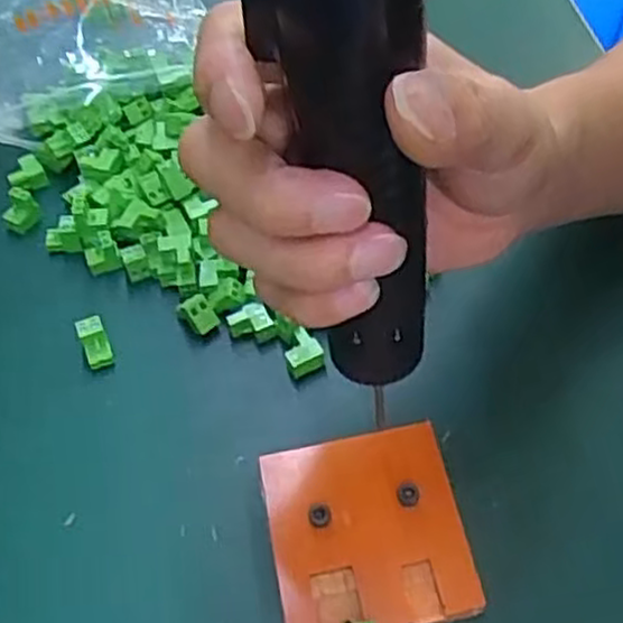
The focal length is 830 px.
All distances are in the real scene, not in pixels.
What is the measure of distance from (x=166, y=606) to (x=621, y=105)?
0.267 metres

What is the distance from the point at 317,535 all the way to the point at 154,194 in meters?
0.187

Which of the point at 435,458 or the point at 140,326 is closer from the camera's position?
the point at 435,458

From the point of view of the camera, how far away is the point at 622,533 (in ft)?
1.018

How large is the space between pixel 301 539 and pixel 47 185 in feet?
0.780

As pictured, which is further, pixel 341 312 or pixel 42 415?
pixel 42 415

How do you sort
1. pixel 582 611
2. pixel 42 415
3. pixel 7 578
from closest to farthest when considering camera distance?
pixel 582 611
pixel 7 578
pixel 42 415

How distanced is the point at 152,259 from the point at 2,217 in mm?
88

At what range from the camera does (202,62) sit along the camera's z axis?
7.96 inches

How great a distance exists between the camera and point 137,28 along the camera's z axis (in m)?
0.468

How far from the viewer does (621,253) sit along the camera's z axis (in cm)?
39.9

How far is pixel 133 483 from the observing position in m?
0.345

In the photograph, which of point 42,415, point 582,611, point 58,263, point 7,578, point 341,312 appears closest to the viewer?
point 341,312

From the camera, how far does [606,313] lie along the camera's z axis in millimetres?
384

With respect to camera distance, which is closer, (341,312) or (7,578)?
(341,312)

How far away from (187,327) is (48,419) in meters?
0.071

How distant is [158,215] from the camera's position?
1.308 ft

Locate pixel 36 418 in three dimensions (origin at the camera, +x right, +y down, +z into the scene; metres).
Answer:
(-0.118, 0.046, 0.367)

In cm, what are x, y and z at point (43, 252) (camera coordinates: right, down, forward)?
(-13.2, -2.9, 41.9)

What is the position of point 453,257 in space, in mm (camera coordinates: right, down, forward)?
(50, -19, 288)

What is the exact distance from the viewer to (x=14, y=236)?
428mm

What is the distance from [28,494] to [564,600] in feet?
0.701

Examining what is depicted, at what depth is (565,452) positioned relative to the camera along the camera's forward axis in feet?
1.113
